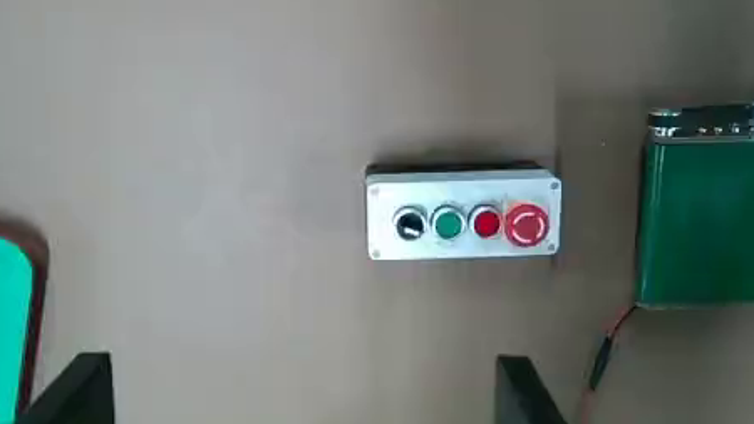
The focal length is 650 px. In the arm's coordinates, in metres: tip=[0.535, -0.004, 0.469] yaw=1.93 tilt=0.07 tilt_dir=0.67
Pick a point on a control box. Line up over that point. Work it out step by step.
Control box: pixel (498, 212)
Spot straight below the gripper: (331, 112)
Offset right in the picture ~ 0.145 m
Offset up in the picture ~ -0.078 m
Picture right, in the arm's axes = (cos(yaw), sin(yaw)) = (cos(1.93), sin(1.93)) = (-0.352, 0.936)
Picture up, in the arm's axes = (-sin(yaw), cos(yaw)) = (-0.936, -0.352)
Move = offset right * picture right + offset up * picture up = 0.145 * (-0.352, 0.936) + (-0.078) * (-0.936, -0.352) = (0.022, 0.163) m
Target = tip + move = (0.535, -0.004) + (0.022, 0.163) = (0.557, 0.159) m
Length of the move = sqrt(0.022**2 + 0.163**2) = 0.164 m
Already lined up (within 0.02 m)? 0.164 >= 0.02, so no
